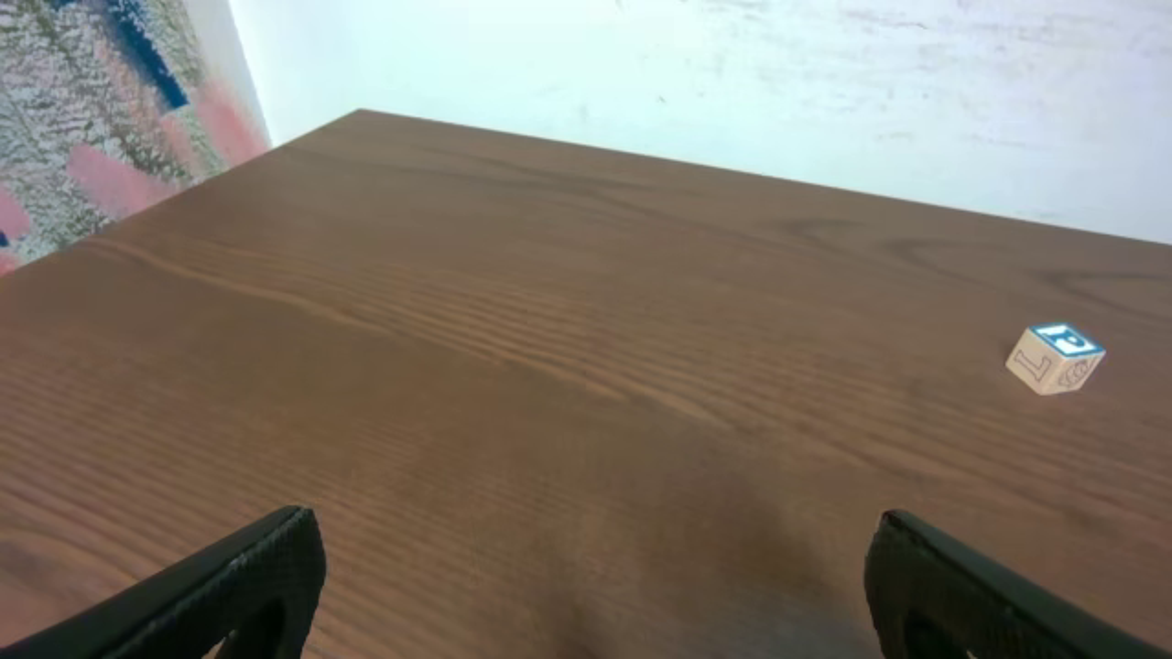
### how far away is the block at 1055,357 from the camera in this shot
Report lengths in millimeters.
Close to 338 millimeters.

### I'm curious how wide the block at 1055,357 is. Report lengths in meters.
Looks like 0.043 meters.

